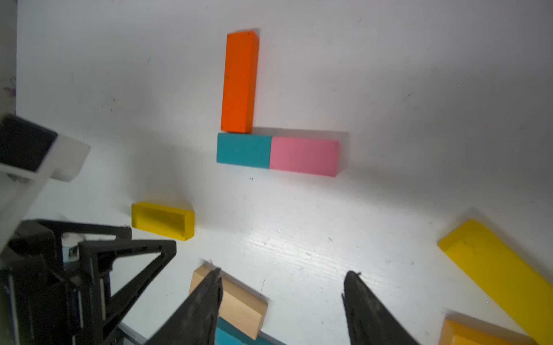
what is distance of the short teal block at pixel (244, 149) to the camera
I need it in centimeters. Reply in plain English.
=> The short teal block at pixel (244, 149) sits 18.0 cm from the camera.
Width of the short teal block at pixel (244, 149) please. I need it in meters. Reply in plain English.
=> In reality, the short teal block at pixel (244, 149) is 0.027 m wide.
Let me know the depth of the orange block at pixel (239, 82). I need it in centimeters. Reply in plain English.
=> From the viewpoint of this photo, the orange block at pixel (239, 82) is 17.9 cm away.
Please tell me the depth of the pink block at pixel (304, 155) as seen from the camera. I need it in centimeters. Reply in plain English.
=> From the viewpoint of this photo, the pink block at pixel (304, 155) is 16.1 cm away.
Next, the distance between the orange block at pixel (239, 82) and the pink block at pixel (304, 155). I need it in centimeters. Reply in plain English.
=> The distance separating the orange block at pixel (239, 82) and the pink block at pixel (304, 155) is roughly 8.8 cm.
